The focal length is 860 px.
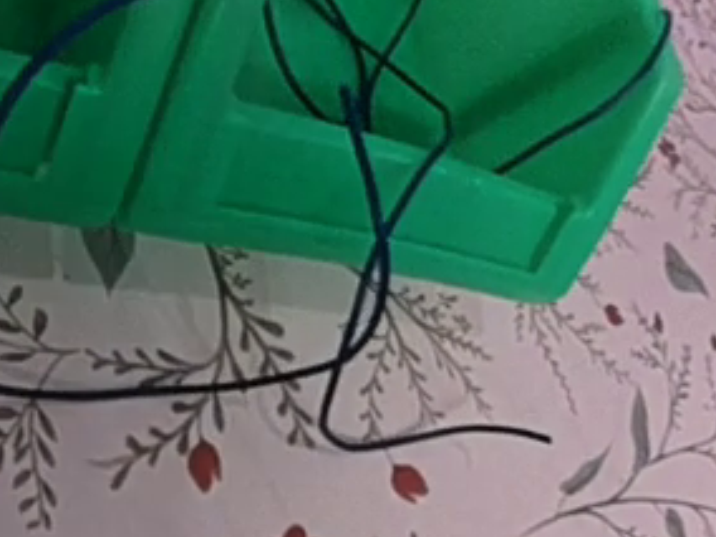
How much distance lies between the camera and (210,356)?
0.617ft

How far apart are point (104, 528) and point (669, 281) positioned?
0.232 m

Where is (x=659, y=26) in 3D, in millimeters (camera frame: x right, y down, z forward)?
(75, -59, 198)

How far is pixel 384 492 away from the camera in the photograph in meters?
0.205

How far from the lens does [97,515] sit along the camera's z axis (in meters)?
0.161

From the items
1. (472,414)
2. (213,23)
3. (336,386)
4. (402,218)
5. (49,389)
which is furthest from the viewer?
(472,414)

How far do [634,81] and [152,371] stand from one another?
0.128m

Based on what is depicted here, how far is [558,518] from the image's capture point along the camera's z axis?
0.790 feet

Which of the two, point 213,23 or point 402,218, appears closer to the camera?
point 213,23

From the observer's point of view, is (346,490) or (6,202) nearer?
(6,202)

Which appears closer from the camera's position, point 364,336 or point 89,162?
point 89,162

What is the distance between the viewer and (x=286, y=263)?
208mm

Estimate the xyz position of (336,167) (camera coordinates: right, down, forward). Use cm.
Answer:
(-0.4, -2.0, 16.9)

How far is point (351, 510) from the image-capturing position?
19.8 cm

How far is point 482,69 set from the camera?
0.242 metres

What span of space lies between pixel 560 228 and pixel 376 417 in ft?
0.212

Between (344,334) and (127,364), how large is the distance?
0.058m

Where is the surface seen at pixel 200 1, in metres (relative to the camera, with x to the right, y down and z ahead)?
(-0.025, -0.044, 0.135)

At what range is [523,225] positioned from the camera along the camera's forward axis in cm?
20.4

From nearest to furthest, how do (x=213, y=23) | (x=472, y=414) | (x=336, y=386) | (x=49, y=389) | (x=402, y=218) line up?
(x=213, y=23) < (x=49, y=389) < (x=402, y=218) < (x=336, y=386) < (x=472, y=414)

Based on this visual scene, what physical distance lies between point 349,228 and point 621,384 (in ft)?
0.463

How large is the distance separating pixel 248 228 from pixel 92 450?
0.055m

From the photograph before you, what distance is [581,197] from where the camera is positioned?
8.18 inches
